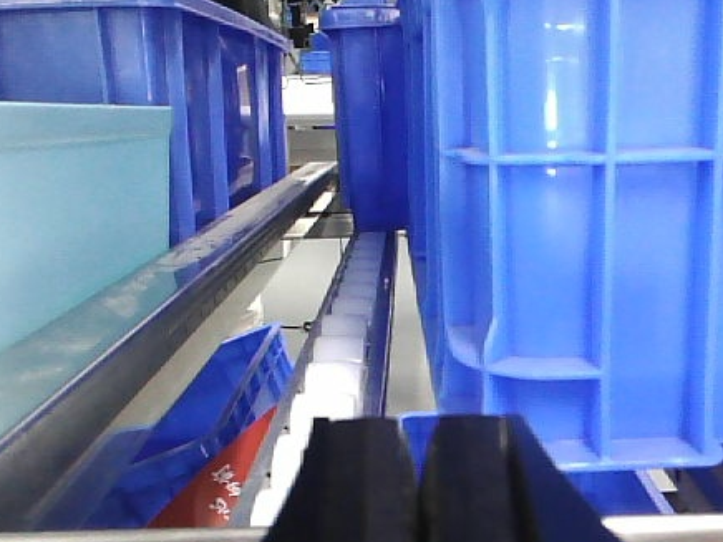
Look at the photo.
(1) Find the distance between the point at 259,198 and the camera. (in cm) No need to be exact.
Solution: The camera is 67 cm from the point at 259,198.
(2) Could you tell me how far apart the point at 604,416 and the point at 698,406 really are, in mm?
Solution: The distance is about 27 mm.
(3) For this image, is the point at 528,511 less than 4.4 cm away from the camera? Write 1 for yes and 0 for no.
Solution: 0
